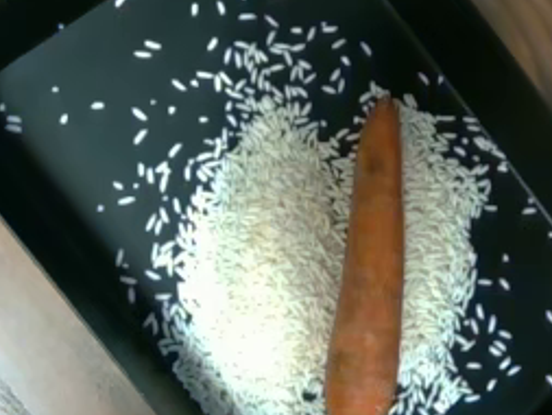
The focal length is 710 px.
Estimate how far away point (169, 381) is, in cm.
27.0
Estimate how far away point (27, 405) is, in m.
0.262
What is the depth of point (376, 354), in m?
0.263
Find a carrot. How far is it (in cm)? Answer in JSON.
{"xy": [361, 372], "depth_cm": 26.2}
